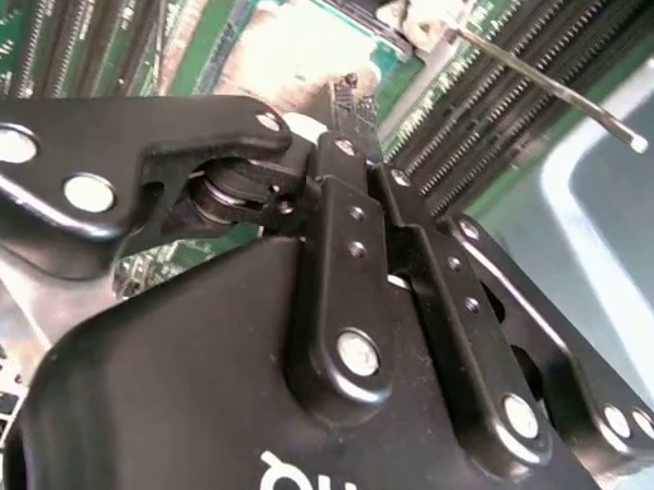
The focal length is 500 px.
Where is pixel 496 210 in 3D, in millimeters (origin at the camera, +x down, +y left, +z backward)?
(-13, -63, -190)

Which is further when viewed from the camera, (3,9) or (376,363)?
(3,9)

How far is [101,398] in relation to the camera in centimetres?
5.4

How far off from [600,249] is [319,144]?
0.09 meters

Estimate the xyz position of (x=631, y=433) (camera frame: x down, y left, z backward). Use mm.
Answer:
(35, -56, -95)

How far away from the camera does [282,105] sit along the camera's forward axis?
153mm

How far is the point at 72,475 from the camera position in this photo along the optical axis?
4.9 cm

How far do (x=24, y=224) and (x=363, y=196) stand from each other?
0.07 metres

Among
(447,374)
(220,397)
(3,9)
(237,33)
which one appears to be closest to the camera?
(220,397)

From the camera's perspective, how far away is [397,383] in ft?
0.26

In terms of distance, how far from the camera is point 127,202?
2.94 inches

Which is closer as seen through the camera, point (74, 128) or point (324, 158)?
point (74, 128)

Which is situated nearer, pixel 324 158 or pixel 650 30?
pixel 324 158

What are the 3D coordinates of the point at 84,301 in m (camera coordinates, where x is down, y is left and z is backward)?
(0.008, 0.035, -0.071)

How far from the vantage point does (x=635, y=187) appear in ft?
0.49

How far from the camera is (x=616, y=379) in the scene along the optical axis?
107mm

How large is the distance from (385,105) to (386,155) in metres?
0.02

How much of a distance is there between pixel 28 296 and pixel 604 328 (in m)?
0.14

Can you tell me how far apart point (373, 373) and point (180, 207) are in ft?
0.21

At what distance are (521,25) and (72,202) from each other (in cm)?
13.4

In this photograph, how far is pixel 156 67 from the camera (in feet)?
0.49

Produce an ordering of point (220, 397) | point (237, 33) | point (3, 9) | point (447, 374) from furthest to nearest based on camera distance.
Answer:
point (237, 33) → point (3, 9) → point (447, 374) → point (220, 397)

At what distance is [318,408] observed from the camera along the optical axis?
6.6 cm
